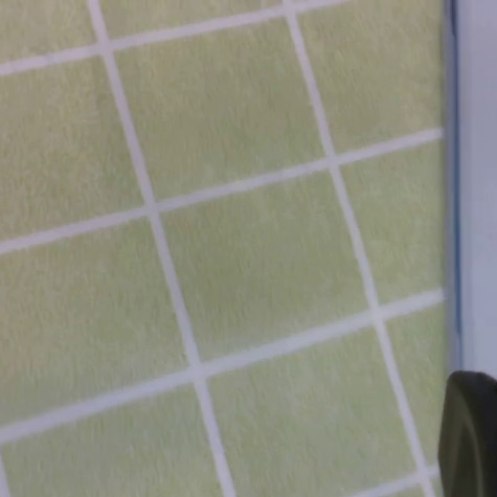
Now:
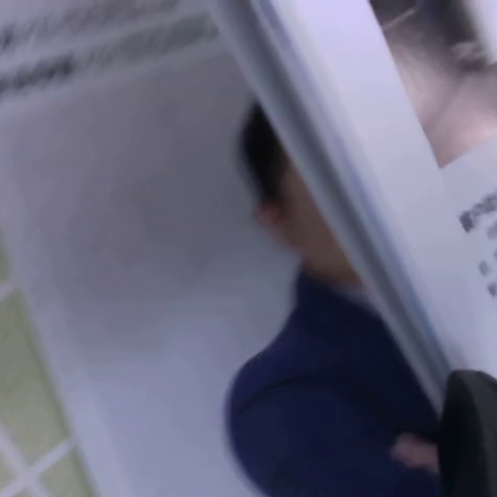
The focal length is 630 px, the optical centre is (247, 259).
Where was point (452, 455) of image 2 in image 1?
on the gripper
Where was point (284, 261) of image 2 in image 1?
out of view
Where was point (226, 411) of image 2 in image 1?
out of view
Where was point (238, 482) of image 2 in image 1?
out of view
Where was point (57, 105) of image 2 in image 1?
out of view
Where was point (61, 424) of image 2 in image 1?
out of view
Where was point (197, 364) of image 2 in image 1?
out of view
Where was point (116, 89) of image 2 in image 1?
out of view
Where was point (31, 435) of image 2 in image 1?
out of view
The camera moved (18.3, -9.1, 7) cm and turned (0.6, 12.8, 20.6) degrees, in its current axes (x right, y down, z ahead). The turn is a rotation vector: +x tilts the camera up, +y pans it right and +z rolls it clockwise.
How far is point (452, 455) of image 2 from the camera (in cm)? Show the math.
Same point in image 1: it moves with the camera, so can't triangulate
Depth ≈ 10.6 cm
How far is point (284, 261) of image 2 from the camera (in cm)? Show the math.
Same point in image 1: out of view, so can't triangulate
Depth ≈ 21.1 cm
